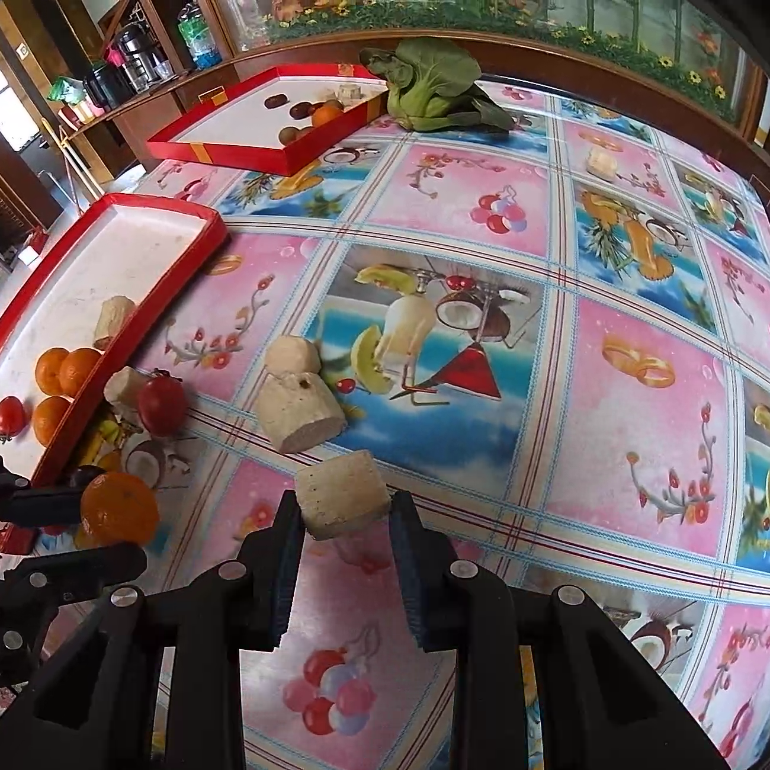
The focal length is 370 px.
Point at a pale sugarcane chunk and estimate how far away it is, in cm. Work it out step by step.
Pixel: (339, 493)
Opposite edges: (300, 508), (383, 481)
Size in pixels = sqrt((383 - 300)**2 + (508 - 481)**2) = 87 px
Physical size ~ 2.7 cm
Distance = focal length * physical size / size in pixels = 370 * 2.7 / 87 = 11.5 cm
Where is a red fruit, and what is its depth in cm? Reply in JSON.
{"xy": [161, 399], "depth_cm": 17.7}
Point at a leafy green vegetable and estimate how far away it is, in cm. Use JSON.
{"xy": [438, 100], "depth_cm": 24.0}
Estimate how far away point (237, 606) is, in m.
0.07
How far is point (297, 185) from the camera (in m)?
0.27
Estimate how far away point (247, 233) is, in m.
0.25
